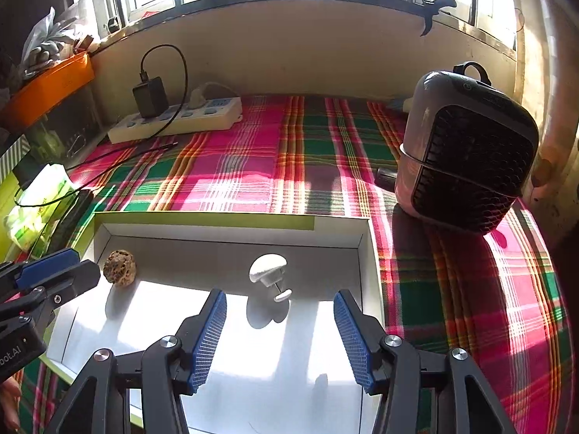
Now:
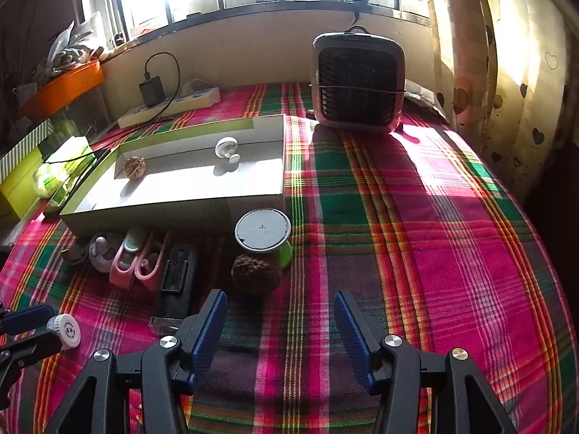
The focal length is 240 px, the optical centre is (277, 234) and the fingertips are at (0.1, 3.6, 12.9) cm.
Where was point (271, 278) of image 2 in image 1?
out of view
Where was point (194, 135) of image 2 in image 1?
[214, 224]
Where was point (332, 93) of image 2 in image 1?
[436, 176]
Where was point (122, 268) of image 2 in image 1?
out of view
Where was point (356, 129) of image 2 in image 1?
[447, 228]
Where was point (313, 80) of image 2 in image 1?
[412, 146]
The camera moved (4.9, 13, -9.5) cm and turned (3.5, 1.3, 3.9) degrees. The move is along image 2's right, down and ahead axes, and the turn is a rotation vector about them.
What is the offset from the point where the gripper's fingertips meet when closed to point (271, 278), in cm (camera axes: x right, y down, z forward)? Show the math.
In image 1: out of view, so can't triangulate
Estimated depth ≈ 13.5 cm
Right of the camera = (x − centre x) × depth ÷ focal length = (271 − 277) × 13.5 ÷ 240 = -0.3 cm
Down from the camera = (y − centre y) × depth ÷ focal length = (278 − 234) × 13.5 ÷ 240 = 2.5 cm
From the fingertips = (right, down, depth) − fingertips = (-0.3, 2.5, 13.5) − (0.1, 3.6, 12.9) = (-0.4, -1.1, 0.6) cm
Between the fingers? maybe
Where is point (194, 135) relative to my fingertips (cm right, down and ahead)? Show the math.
In image 1: (214, 224)
Lens distortion: too large to triangulate
Estimated depth ≈ 26.9 cm
Right of the camera ≈ -10.4 cm
Down from the camera ≈ -12.4 cm
From the fingertips = (right, down, depth) − fingertips = (-10.4, -12.4, 26.9) − (0.1, 3.6, 12.9) = (-10.5, -16.0, 14.0) cm
Between the fingers? no
